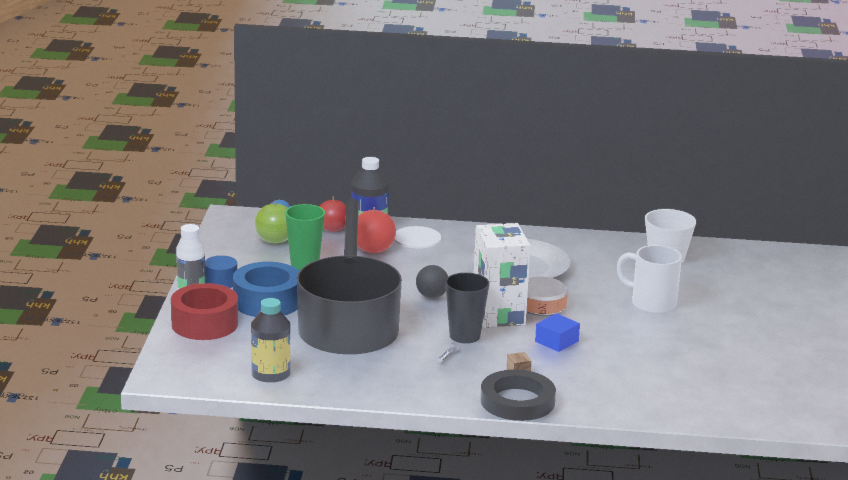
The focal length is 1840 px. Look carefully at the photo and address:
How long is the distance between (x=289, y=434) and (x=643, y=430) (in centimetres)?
134.8

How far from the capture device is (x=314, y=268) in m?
3.036

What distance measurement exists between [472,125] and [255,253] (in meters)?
0.628

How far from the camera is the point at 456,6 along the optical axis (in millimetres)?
6651

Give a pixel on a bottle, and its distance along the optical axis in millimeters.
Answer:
[190, 257], 3069 millimeters

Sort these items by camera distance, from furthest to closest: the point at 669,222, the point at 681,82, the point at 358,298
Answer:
the point at 681,82 → the point at 669,222 → the point at 358,298

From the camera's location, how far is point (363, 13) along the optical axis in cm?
654.5

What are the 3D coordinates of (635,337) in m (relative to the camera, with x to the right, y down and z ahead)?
(0.348, 0.160, 3.032)

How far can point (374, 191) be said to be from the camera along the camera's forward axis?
10.818ft

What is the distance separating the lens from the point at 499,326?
120.08 inches

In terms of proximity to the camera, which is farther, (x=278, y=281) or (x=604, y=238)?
(x=604, y=238)

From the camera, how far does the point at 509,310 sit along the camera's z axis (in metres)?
3.040

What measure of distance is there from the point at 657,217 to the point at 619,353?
0.416 meters

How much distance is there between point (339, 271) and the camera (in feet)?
10.054

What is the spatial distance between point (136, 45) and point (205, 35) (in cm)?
25.0

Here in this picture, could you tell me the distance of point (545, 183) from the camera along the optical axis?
3.727 meters

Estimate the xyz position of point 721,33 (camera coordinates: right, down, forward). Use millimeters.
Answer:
(1045, -725, 6473)

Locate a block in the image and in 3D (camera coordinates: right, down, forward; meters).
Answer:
[557,332], at (0.215, 0.149, 2.968)

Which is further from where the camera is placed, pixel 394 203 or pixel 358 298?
pixel 394 203
